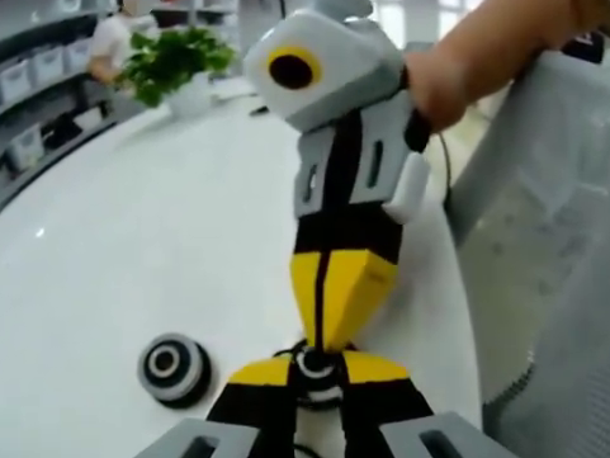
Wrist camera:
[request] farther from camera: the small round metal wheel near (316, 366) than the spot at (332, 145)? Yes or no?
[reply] no
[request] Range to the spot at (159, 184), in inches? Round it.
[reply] 14 inches
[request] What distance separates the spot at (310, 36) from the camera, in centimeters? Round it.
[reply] 10 centimeters
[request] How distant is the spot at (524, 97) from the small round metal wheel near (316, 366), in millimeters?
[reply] 261 millimeters
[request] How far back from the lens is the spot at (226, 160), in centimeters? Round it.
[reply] 38 centimeters
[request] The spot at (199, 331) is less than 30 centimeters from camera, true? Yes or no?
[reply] yes
